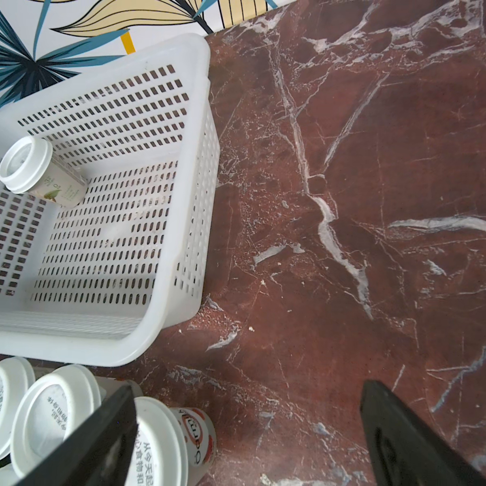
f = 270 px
the yogurt cup at (33,173) how wide
A. 6.5cm
B. 19.5cm
C. 11.3cm
Answer: A.
Please estimate how far the yogurt cup at (33,173) lies from the pale perforated plastic basket at (30,279).
A. 2.9cm
B. 13.9cm
C. 6.4cm
Answer: B.
